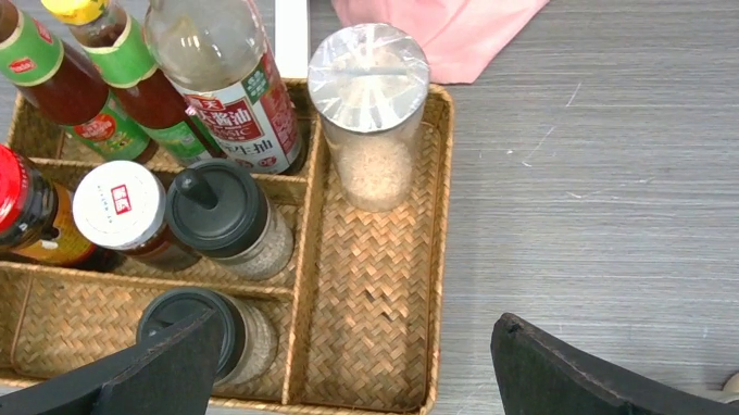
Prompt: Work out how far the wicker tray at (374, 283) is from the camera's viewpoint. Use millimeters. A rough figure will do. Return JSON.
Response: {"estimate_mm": 393}

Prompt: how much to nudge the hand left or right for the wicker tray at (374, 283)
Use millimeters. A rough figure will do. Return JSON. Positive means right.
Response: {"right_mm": 14}

